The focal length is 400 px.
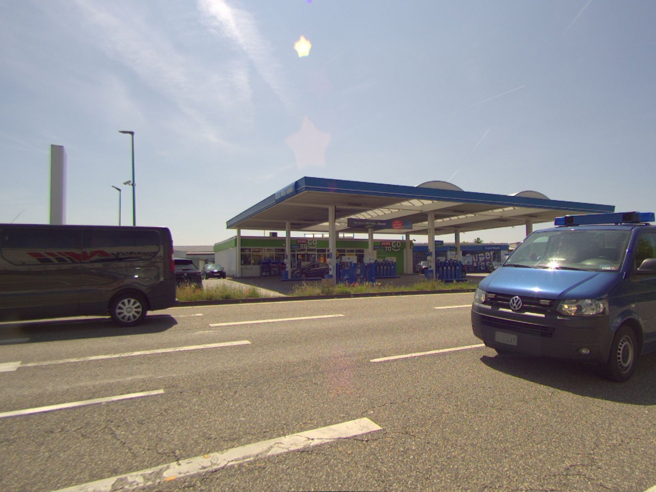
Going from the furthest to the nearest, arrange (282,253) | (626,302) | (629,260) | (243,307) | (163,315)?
(282,253) → (243,307) → (163,315) → (629,260) → (626,302)

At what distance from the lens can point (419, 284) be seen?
15183 millimetres

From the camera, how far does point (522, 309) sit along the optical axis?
5899 mm

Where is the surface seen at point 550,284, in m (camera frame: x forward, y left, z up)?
(5.51, -3.08, -0.51)

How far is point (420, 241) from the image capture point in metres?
55.5

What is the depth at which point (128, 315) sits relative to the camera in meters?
8.15

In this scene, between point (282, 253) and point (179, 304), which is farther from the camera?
point (282, 253)

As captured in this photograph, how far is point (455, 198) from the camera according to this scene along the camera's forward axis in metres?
26.0

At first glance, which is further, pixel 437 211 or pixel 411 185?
pixel 437 211

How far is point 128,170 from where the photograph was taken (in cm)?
2138

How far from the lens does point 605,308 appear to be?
4970 millimetres

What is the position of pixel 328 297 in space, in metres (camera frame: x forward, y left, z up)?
(11.71, -0.03, -1.44)

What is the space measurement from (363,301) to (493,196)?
18.7m

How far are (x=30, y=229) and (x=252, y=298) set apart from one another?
5.25 m

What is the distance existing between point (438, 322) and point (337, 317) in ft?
6.55

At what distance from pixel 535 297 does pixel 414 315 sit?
3381 mm

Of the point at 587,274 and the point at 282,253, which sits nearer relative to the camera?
the point at 587,274

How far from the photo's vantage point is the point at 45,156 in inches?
434

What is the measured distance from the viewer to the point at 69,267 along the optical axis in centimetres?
754

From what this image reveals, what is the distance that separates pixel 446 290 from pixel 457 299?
2835 mm

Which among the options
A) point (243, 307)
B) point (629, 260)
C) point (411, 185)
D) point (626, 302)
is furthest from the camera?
point (411, 185)

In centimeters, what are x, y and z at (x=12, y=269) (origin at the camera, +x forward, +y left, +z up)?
(718, 548, -39)

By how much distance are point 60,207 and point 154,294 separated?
5.41 meters
